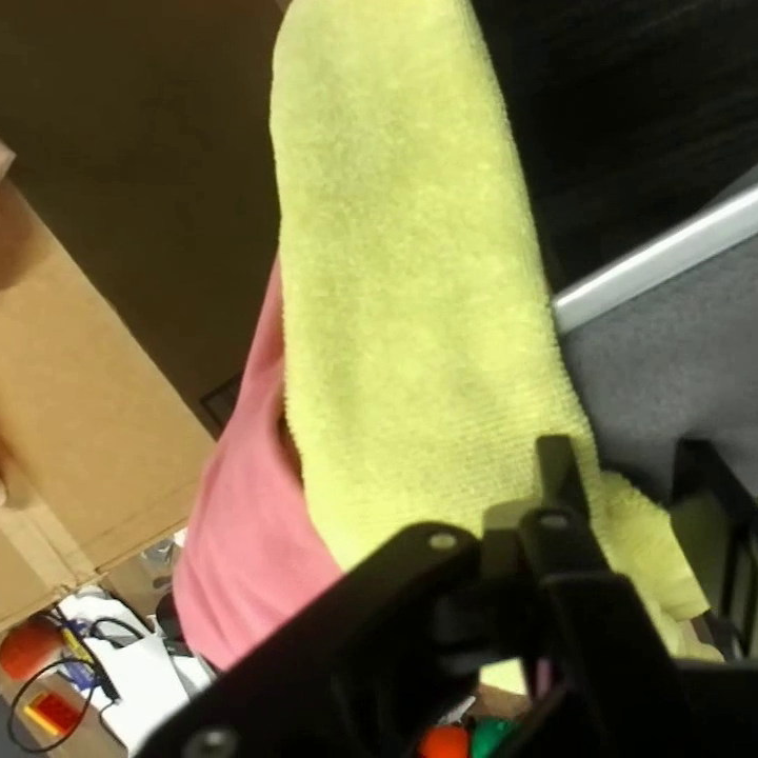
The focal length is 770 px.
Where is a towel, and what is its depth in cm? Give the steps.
Position in the image: (427, 385)
Endpoints: (288, 412), (549, 308)
Size in pixels = √((549 - 288)² + (412 - 308)²) = 281 px
Actual size ≈ 6.6 cm
Depth = focal length · actual size / size in pixels = 770 · 6.6 / 281 = 18.1 cm
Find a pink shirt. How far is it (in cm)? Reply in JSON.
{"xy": [255, 570], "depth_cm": 22.7}
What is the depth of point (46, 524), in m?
0.447
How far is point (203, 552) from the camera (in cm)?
24.1
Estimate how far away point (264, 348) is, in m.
0.271
